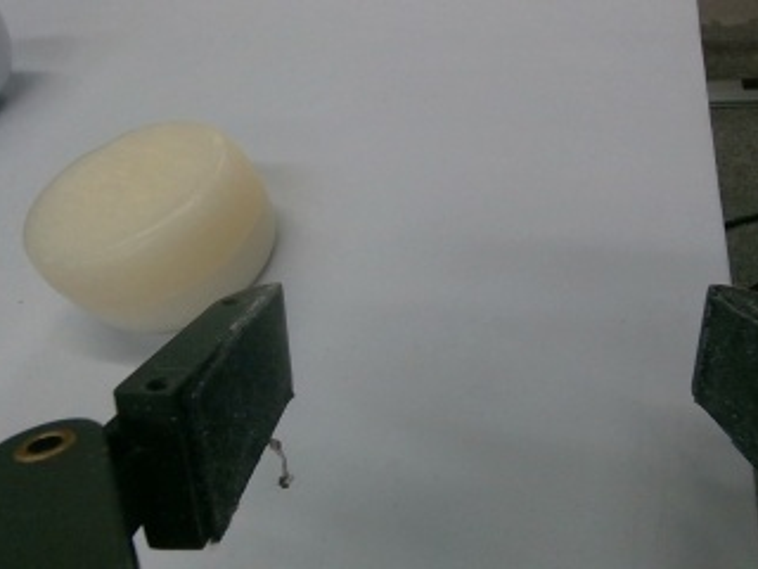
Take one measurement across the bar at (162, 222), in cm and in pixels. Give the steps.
True span ≈ 6.1 cm
Endpoints: (57, 289), (253, 165)
Span in pixels = sqrt((253 - 57)^2 + (289 - 165)^2) = 232 px
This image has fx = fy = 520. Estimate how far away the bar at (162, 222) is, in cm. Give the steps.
Depth = focal length * true span / span in pixels = 520 * 6.1 / 232 = 13.7 cm
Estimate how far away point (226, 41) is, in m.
0.276
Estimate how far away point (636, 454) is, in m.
0.112
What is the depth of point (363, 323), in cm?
14.6
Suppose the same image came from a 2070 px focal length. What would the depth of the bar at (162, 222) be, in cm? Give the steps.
Depth = focal length * true span / span in pixels = 2070 * 6.1 / 232 = 54.4 cm
